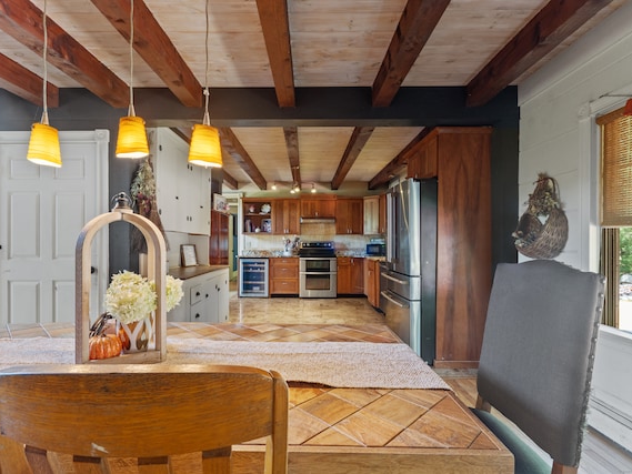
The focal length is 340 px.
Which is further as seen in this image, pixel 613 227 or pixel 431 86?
pixel 431 86

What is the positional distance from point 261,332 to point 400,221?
237cm

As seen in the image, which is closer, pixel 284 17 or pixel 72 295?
pixel 284 17

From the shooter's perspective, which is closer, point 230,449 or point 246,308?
point 230,449

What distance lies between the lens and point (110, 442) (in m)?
0.42

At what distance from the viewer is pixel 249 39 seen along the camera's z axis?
7.21 feet

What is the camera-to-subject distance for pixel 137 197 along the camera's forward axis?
290 centimetres

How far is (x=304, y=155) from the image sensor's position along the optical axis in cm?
513

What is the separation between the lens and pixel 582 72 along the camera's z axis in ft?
7.58

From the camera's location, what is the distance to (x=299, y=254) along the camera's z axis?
686 centimetres

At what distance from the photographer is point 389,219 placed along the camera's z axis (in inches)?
155

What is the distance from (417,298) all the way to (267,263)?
3.98m

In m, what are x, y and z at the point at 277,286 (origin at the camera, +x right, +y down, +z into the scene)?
(-0.79, 1.01, 6.75)

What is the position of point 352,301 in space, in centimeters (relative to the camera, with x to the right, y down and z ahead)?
(69, 123, 646)

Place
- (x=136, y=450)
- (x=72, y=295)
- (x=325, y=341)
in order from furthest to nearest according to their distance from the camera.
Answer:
(x=72, y=295), (x=325, y=341), (x=136, y=450)

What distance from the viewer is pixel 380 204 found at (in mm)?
6567

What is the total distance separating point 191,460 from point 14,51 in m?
3.04

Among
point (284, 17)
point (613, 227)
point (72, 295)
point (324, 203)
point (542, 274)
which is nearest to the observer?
point (542, 274)

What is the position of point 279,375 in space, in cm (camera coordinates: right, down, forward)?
(-5, 18, 44)

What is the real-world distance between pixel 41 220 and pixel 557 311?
3625 millimetres

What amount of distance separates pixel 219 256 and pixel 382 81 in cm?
415

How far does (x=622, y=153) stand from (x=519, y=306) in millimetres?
1611

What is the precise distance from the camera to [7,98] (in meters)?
2.83
